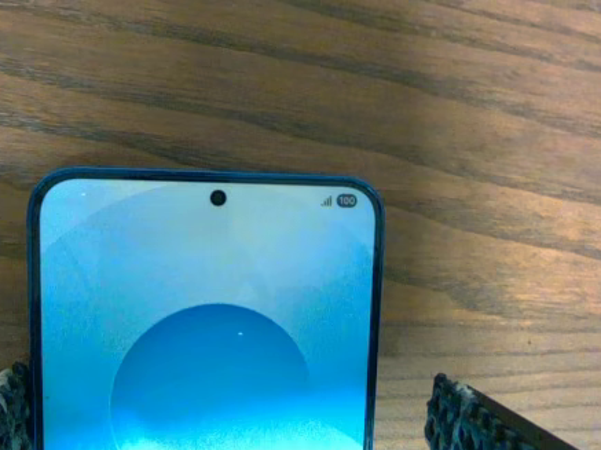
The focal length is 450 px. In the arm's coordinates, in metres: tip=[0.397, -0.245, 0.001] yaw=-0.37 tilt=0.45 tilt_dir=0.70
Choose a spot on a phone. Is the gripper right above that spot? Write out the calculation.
Phone: pixel (206, 270)
Where the gripper would land: (231, 406)
Gap right in the image ≈ -0.006 m
Gap up in the image ≈ 0.029 m
Image right, in the arm's axes = (cos(yaw), sin(yaw)) = (cos(-0.37), sin(-0.37)) = (0.932, -0.362)
Image up, in the arm's axes = (-sin(yaw), cos(yaw)) = (0.362, 0.932)
Move = gap right × image right + gap up × image up = -0.006 × (0.932, -0.362) + 0.029 × (0.362, 0.932) = (0.005, 0.029) m
New position = tip + move = (0.397, -0.245) + (0.005, 0.029) = (0.402, -0.216) m
Length of the move = √(0.005² + 0.029²) = 0.029 m
Lined up (within 0.02 m)? 0.029 ≥ 0.02, so no
